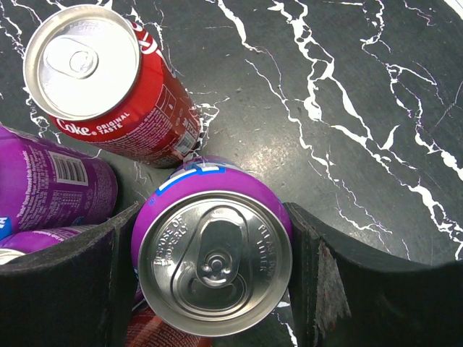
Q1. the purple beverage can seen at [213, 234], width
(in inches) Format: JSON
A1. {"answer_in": 2.5}

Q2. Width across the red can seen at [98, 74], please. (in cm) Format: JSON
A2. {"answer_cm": 6.0}

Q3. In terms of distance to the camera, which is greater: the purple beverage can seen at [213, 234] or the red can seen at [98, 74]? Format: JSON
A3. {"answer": "red can"}

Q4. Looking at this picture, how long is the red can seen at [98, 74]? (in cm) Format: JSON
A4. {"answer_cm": 11.5}

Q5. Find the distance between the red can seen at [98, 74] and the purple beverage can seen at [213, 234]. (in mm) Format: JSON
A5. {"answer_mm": 86}

